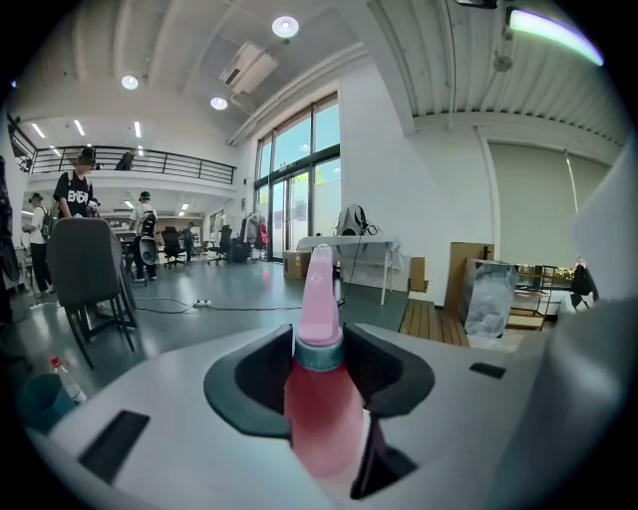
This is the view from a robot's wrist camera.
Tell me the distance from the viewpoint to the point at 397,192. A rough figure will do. 208 cm
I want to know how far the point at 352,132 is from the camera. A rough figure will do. 240 cm
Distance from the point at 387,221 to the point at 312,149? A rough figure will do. 266 cm
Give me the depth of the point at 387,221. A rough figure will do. 222 cm
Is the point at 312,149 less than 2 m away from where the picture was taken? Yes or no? no
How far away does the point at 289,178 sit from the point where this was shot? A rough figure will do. 393 cm
